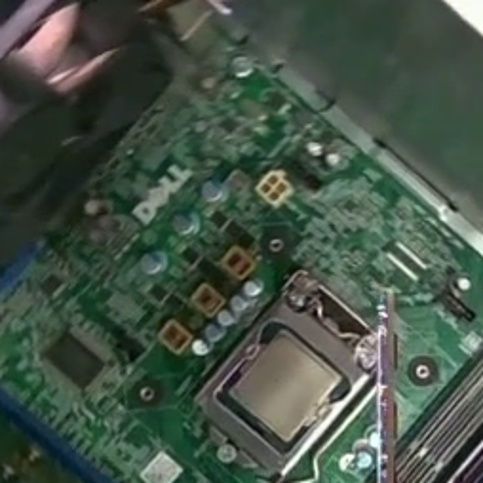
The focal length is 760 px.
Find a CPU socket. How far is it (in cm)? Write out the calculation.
Pixel: (289, 383)
Opposite edges: (233, 444), (351, 312)
Span in the image = sqrt((351 - 233)^2 + (444 - 312)^2) = 177 px
Actual span ≈ 6.7 cm
Depth = focal length * actual span / span in the image = 760 * 6.7 / 177 = 28.8 cm
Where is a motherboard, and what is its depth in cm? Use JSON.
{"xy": [132, 430], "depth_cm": 28.9}
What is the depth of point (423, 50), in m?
0.185
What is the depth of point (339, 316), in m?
0.291
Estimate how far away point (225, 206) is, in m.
0.292
